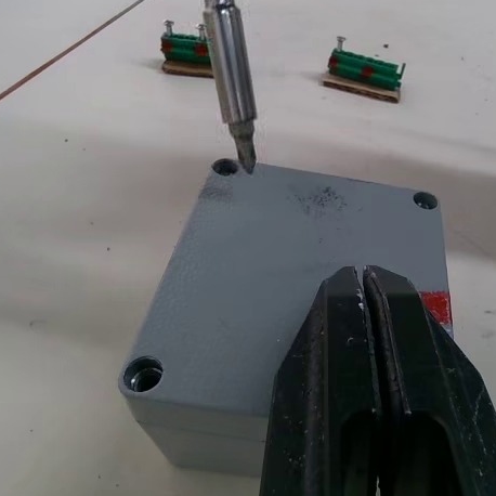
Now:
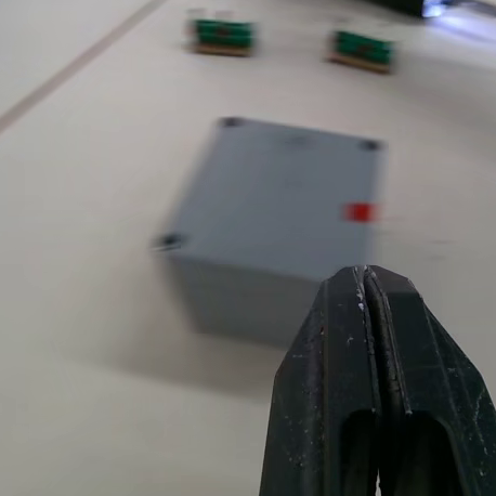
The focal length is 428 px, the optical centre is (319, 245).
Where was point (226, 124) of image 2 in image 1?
[221, 169]
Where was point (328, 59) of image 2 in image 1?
[326, 82]
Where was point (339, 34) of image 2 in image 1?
[339, 53]
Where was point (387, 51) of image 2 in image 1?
[395, 75]
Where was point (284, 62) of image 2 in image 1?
[275, 85]
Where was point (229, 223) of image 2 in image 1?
[237, 337]
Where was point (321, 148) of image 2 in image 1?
[359, 206]
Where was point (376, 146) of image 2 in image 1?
[433, 202]
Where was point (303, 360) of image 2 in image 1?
on the gripper
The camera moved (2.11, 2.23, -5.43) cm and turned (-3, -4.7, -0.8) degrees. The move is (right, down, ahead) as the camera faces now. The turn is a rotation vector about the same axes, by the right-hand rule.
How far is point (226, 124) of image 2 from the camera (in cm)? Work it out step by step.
Match in image 1: (221, 169)
Lens distortion: small
With the camera's turn undone = (221, 169) rotated by (3, 4.7, 0.8) degrees = (258, 146)
Parallax in x = 258 - 226 = 32 px
Pixels from centre = 258 - 319 = -61 px
Depth = (focal length * move right - pixels from centre * move ahead) / parallax = (428 * 2.11 - (-61) * (-5.43)) / 32 = (903.08 - 331.23) / 32 = 571.85 / 32 = 17.9 cm
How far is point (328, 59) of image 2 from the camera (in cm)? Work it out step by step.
Match in image 1: (326, 82)
Lens distortion: small
With the camera's turn undone = (326, 82) rotated by (3, 4.7, 0.8) degrees = (364, 55)
Parallax in x = 364 - 328 = 36 px
Pixels from centre = 364 - 319 = 45 px
Depth = (focal length * move right - pixels from centre * move ahead) / parallax = (428 * 2.11 - 45 * (-5.43)) / 36 = (903.08 - (-244.35)) / 36 = 1147.43 / 36 = 31.9 cm
